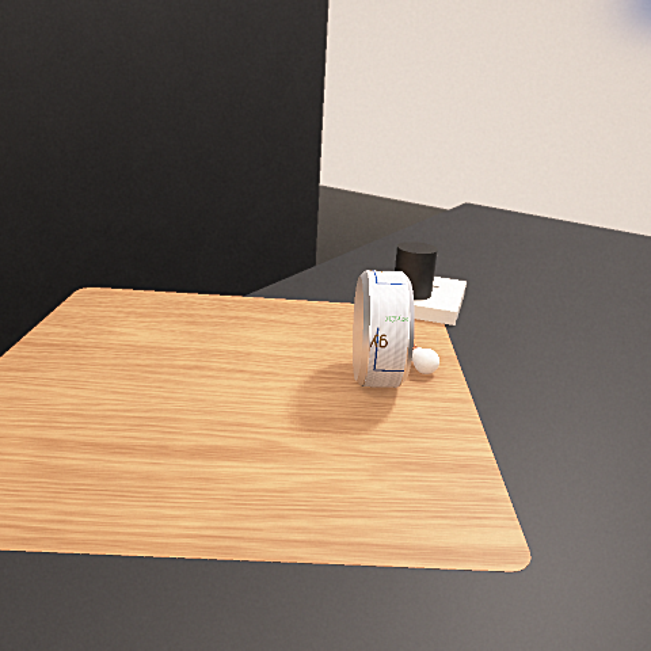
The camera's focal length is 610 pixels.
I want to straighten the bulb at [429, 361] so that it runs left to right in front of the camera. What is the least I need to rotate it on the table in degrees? 61
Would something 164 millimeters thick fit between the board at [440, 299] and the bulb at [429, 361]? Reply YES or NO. NO
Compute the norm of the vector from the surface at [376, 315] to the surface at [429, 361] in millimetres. 83
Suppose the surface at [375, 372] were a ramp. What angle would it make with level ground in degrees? 68
